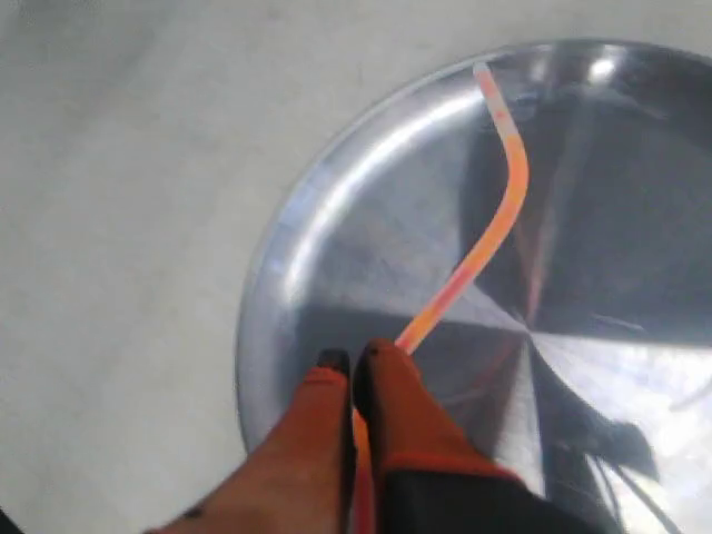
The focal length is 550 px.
depth to the thin flexible stick at (506, 213) - 10 inches
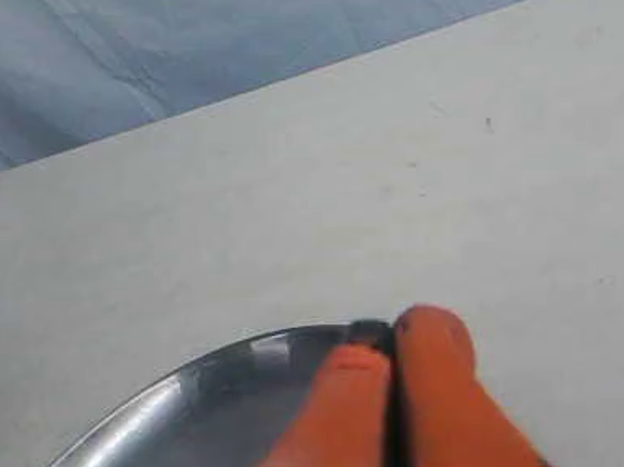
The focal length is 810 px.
depth to the point at (583, 264) - 15 inches
